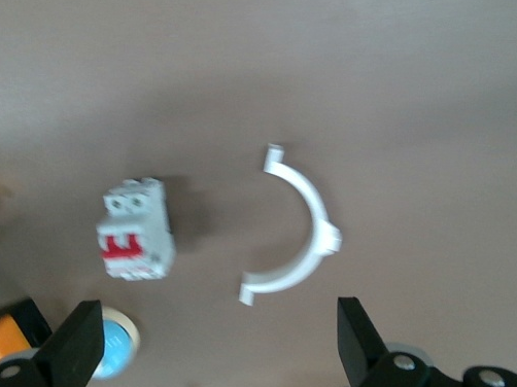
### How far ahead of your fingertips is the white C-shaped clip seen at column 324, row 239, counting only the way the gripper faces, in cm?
About 18.3 centimeters.

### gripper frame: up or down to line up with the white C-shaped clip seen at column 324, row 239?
Move the gripper down.

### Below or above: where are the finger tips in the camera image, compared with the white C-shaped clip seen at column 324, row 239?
The finger tips appear below the white C-shaped clip seen at column 324, row 239 in the camera image.

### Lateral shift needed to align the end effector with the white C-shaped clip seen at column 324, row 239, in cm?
8.1 centimeters to the right or so.

